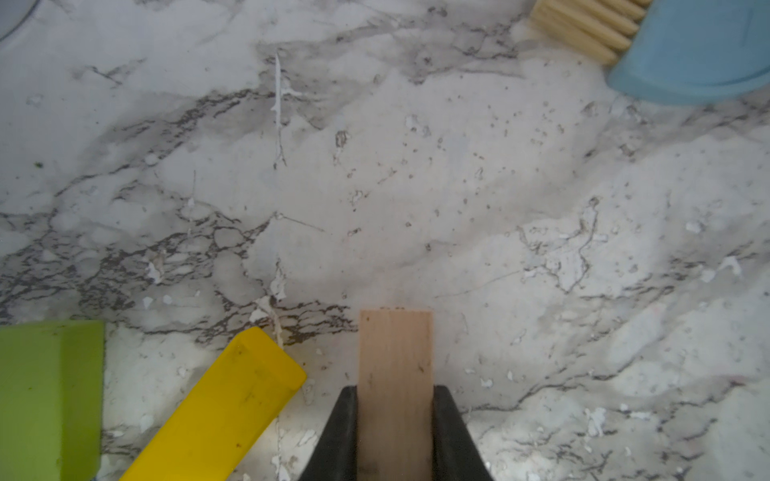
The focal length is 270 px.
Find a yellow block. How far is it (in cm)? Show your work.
Position in the image: (252, 379)
Opposite edges: (184, 399), (247, 450)
Apparent size = √((247 - 184)² + (450 - 399)²) = 81 px
Real size ≈ 2.9 cm
Distance = focal length · real size / apparent size = 270 · 2.9 / 81 = 9.7 cm
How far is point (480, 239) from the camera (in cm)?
11.4
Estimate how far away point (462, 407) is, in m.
0.111
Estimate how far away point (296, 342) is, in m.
0.114
